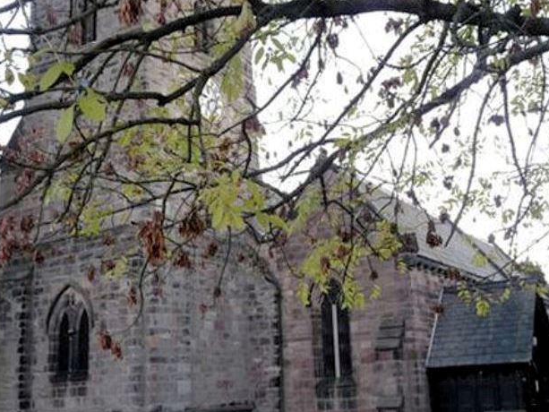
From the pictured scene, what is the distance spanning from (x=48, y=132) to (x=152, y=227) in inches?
706

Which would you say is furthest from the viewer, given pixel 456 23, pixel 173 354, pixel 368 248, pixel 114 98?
pixel 173 354

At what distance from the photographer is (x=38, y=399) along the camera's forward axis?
19913mm

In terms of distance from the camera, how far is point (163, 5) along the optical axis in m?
5.51

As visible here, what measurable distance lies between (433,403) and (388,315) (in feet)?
8.39

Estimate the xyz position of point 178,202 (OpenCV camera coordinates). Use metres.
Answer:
(-2.35, -0.07, 18.21)

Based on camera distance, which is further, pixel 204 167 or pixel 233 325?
pixel 233 325

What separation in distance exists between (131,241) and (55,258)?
9.75 ft

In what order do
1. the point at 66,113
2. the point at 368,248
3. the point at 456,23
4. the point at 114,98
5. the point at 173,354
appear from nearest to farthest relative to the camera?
the point at 66,113 < the point at 114,98 < the point at 456,23 < the point at 368,248 < the point at 173,354

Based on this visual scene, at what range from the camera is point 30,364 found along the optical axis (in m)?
20.4

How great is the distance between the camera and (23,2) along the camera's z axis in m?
4.26

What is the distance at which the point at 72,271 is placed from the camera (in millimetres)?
20114

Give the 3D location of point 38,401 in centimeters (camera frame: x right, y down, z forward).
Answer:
(-630, 525, 1990)

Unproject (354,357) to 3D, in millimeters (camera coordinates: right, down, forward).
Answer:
(2152, 4098, 19605)

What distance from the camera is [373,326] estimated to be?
63.7 ft

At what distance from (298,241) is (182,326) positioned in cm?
440

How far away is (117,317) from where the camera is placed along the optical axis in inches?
736

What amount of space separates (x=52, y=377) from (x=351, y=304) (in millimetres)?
14595

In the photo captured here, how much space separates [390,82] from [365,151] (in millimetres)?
637

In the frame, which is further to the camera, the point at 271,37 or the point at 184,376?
the point at 184,376

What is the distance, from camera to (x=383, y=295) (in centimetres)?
1955

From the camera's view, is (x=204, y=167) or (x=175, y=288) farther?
(x=175, y=288)

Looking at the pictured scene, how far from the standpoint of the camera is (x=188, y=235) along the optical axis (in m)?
4.63
